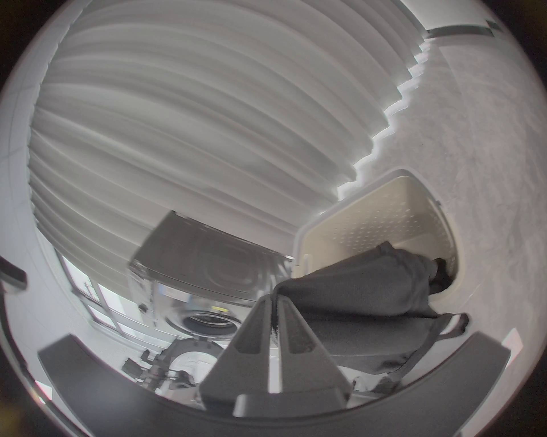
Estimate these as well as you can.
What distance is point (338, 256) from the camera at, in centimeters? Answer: 51.0 cm
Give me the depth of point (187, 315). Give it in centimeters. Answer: 50.5 cm
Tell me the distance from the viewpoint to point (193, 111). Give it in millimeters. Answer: 507 mm
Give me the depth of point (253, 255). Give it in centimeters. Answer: 75.6 cm
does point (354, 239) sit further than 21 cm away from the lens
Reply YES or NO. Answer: YES
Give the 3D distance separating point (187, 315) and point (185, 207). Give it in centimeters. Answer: 51.7 cm
